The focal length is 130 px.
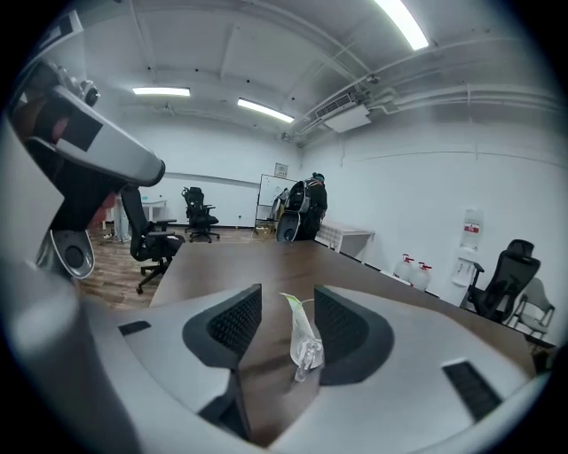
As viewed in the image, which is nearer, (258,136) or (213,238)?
(213,238)

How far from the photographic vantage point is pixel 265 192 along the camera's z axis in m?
4.16

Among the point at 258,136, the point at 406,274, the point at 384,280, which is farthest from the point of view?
the point at 258,136

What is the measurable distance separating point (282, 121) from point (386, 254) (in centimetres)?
431.9

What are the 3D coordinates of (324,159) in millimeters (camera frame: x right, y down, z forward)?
(1153, -1933, 3725)

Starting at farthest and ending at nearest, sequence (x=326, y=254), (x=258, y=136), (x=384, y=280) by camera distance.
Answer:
(x=258, y=136) > (x=326, y=254) > (x=384, y=280)

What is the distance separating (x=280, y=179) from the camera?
4.26 m

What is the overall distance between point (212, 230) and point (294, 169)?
3.50m

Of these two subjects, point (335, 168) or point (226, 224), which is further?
point (226, 224)

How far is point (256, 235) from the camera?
13.328 ft

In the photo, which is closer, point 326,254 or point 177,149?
point 326,254

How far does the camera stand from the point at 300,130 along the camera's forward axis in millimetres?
3696

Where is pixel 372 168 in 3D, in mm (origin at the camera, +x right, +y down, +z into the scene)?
(1819, -1152, 2434)

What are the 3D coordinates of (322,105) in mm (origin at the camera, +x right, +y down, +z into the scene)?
(782, -2512, 2270)

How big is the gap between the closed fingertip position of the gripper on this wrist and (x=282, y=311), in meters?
0.31

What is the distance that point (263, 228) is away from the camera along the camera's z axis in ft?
14.55

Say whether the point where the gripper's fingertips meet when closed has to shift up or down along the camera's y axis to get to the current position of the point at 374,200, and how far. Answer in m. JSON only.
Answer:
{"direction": "up", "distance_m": 0.512}

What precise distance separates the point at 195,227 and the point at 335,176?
3.77 meters

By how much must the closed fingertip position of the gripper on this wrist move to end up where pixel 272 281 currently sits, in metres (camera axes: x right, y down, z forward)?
(-0.044, 0.174, 0.392)

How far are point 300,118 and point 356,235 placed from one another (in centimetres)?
314.2

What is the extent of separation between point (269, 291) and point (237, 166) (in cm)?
422.1

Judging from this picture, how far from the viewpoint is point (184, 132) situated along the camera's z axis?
2874 millimetres

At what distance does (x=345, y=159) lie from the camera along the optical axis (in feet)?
9.99

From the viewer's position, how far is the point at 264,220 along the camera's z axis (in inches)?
174.96

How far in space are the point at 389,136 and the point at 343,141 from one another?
1280 mm

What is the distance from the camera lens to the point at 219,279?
1.473 feet

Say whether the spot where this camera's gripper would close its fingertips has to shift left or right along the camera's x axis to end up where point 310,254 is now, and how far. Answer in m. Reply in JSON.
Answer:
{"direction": "right", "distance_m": 0.167}
